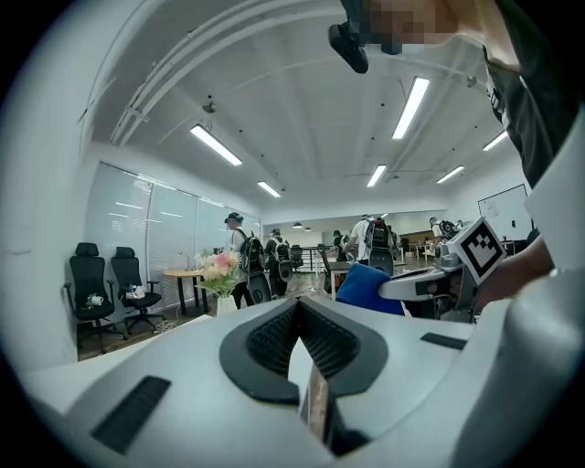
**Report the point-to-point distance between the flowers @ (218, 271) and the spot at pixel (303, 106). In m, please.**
3.17

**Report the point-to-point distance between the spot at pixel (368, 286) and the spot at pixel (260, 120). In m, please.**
3.44

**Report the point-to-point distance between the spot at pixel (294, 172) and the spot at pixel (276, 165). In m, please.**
0.69

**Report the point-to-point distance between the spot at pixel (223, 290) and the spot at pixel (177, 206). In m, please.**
3.03

